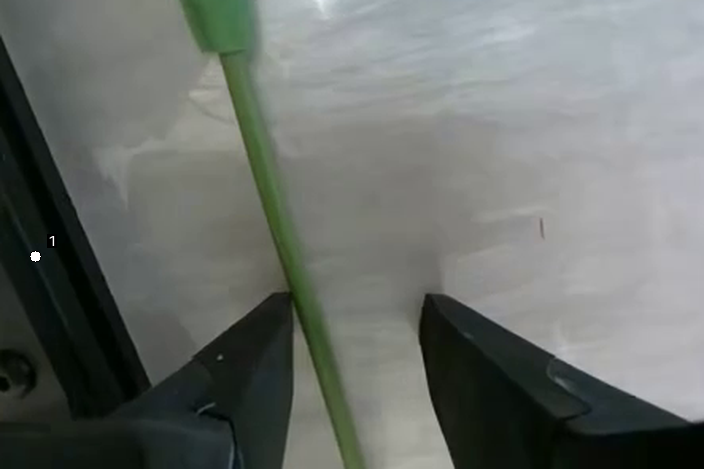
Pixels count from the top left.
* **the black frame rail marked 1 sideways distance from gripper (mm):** 58 to the left
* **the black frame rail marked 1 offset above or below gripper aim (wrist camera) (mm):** 20 up
